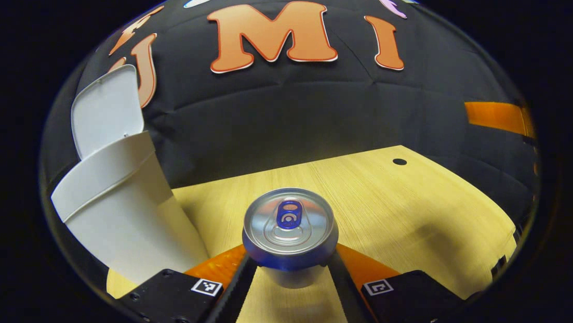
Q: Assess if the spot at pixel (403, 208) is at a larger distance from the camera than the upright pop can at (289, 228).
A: yes
